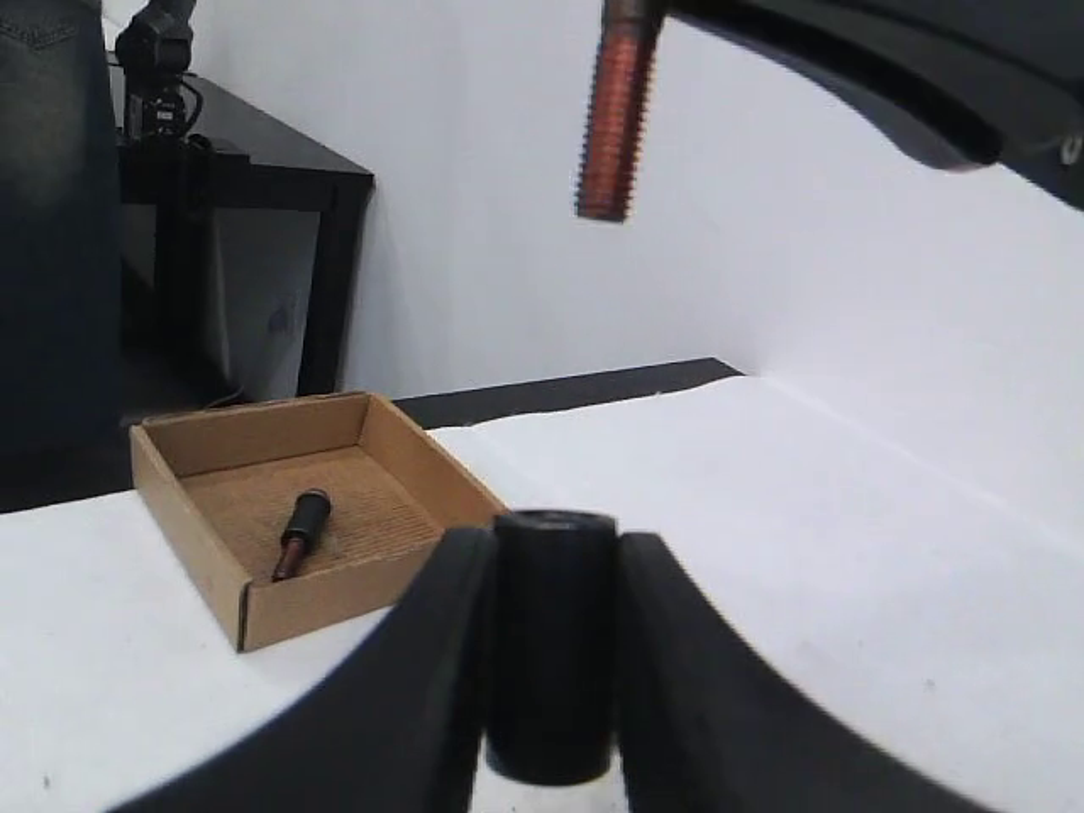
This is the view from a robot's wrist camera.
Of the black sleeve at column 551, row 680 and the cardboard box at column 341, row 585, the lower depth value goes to the black sleeve.
